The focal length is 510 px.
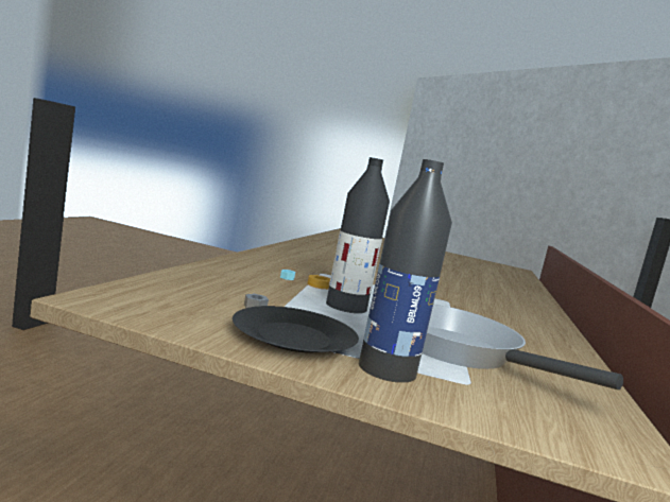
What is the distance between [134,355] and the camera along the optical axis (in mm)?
2731

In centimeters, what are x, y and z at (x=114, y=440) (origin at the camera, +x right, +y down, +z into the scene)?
(-85.2, 73.4, 194.9)

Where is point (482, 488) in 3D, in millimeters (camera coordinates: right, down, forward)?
(617, 995, 2109)

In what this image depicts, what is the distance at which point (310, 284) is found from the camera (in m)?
1.174

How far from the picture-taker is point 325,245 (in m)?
1.835

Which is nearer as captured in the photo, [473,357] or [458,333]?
[473,357]

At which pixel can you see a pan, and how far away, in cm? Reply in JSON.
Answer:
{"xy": [496, 338], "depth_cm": 96.4}

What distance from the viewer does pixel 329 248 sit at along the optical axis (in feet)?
5.842

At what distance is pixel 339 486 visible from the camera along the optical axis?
76.28 inches

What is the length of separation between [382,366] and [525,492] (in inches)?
47.66

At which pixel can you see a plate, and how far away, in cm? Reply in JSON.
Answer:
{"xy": [295, 329], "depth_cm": 83.8}

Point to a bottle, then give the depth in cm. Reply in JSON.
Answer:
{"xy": [407, 279], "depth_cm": 68.5}

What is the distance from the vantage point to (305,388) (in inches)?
25.75

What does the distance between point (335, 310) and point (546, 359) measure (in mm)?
406

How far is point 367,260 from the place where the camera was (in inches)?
39.49

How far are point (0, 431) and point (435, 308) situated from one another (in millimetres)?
1765

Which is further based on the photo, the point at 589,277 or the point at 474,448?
the point at 589,277

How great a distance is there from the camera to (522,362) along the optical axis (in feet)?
2.613

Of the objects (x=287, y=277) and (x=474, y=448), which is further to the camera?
(x=287, y=277)

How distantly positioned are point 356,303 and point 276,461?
1280 millimetres
